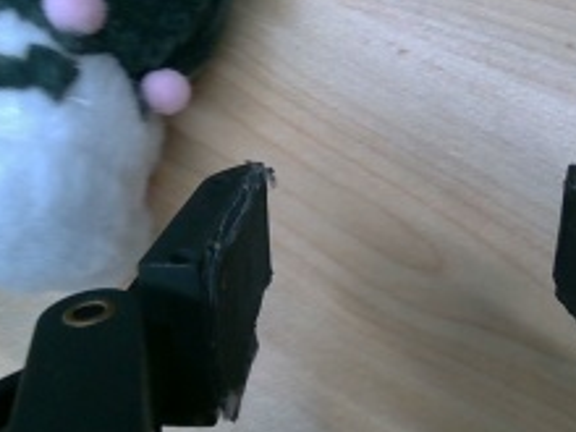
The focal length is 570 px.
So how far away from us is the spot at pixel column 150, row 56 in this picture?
0.121 metres
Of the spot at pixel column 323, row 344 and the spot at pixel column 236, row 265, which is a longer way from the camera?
the spot at pixel column 323, row 344
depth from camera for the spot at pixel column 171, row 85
0.124 metres
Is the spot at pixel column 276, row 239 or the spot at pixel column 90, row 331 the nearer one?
the spot at pixel column 90, row 331
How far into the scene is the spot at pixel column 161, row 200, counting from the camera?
0.143 metres
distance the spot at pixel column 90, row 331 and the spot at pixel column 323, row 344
0.068 metres
